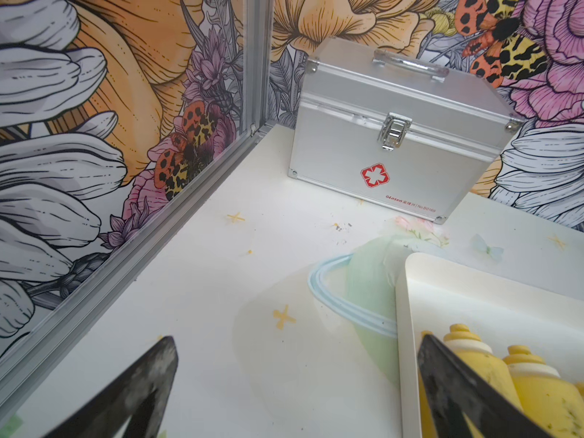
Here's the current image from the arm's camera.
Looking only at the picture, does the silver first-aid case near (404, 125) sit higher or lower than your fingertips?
higher
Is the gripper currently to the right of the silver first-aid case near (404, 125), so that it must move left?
no
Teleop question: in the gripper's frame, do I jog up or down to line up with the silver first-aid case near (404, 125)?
up
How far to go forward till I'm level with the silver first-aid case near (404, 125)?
24.0 cm
